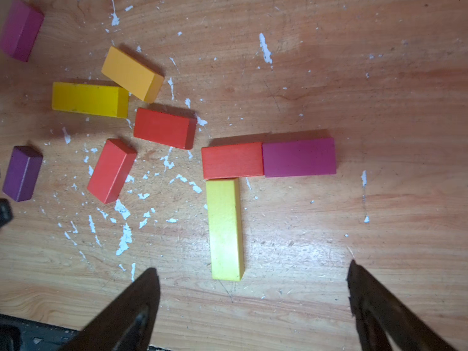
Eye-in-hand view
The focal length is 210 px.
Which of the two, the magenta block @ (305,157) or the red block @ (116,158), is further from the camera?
The red block

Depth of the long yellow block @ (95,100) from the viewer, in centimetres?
22.3 cm

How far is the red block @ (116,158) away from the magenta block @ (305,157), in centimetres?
19.2 cm

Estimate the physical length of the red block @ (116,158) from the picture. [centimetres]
6.3 cm

